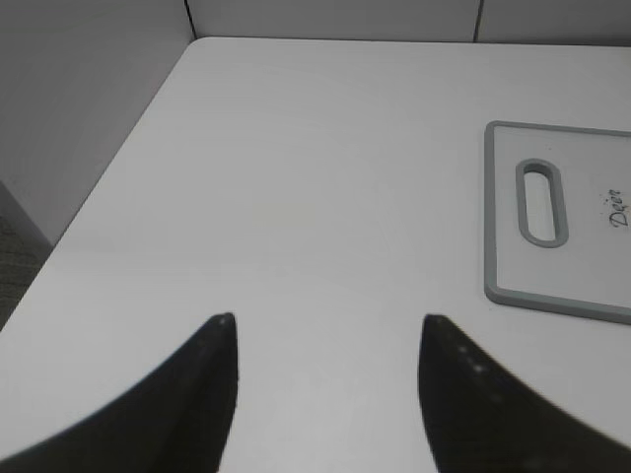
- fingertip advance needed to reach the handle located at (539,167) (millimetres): 375
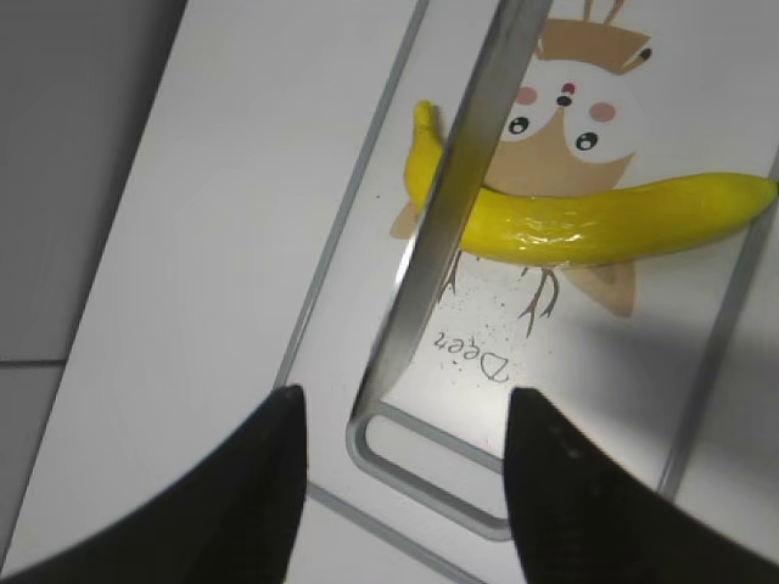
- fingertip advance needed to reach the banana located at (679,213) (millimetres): 166
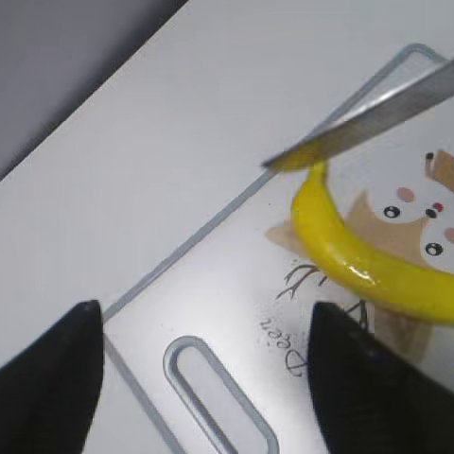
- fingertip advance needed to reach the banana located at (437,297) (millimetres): 162
